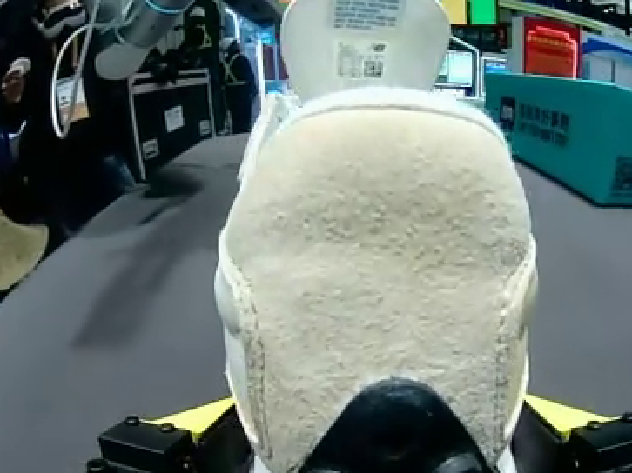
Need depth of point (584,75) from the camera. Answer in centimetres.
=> I'd estimate 530.4 cm.
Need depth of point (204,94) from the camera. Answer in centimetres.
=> I'd estimate 255.1 cm.
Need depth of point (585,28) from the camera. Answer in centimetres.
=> I'd estimate 514.0 cm.
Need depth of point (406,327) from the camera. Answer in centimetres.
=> I'd estimate 4.8 cm.
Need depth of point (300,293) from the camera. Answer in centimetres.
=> I'd estimate 5.1 cm.
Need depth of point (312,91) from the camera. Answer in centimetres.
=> I'd estimate 16.0 cm.
